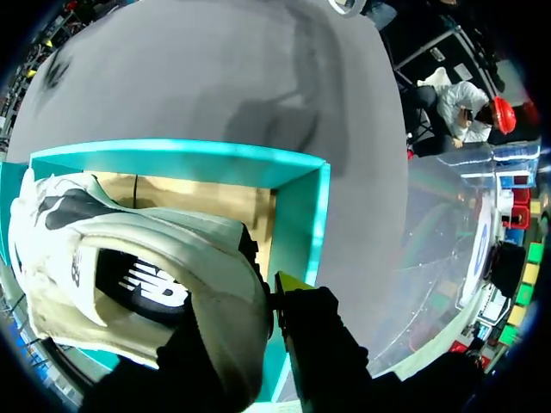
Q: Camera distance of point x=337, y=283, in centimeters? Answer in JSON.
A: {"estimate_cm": 28.5}
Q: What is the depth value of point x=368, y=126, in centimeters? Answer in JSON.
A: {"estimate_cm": 28.3}
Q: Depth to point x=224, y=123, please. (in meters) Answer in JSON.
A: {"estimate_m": 0.242}
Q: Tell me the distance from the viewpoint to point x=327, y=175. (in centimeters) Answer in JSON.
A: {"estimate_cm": 12.1}
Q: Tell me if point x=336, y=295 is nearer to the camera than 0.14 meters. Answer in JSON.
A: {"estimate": false}
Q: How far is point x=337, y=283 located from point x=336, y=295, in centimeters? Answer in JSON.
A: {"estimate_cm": 2.6}
